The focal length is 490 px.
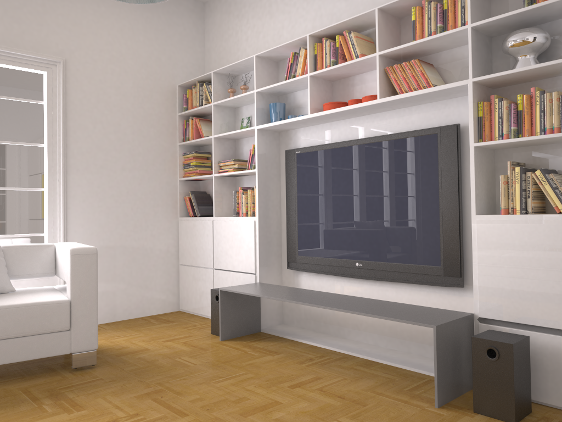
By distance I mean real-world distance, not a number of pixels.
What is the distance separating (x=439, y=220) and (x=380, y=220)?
1.60 ft

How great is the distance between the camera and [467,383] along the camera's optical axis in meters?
2.81

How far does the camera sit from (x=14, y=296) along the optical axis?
3.35 metres

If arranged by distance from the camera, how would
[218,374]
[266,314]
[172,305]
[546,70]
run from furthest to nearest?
1. [172,305]
2. [266,314]
3. [218,374]
4. [546,70]

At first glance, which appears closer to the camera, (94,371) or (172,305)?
(94,371)

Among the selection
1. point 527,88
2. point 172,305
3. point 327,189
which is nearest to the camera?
point 527,88

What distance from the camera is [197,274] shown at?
5035mm

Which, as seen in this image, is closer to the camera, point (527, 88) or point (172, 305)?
point (527, 88)

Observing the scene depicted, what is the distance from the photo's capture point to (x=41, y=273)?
3.72 meters

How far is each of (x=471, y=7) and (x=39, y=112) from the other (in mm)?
3700

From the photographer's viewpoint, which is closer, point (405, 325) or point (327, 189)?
point (405, 325)

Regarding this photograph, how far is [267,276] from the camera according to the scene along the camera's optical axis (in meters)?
4.40

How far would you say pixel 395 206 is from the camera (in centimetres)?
353

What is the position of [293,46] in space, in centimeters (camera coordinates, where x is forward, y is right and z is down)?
(418, 11, -132)

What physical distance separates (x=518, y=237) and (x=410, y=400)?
1.08 metres

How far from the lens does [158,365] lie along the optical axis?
11.1 ft

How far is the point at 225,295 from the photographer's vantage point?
4066mm

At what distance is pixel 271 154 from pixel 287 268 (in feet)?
3.47

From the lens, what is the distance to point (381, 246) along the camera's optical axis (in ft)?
11.9

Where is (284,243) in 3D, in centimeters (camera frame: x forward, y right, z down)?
(451, 3, 40)

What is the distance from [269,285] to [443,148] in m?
1.83

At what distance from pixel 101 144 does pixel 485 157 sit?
11.6ft

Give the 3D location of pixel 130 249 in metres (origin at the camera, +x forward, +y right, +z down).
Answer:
(4.95, -1.53, 0.49)
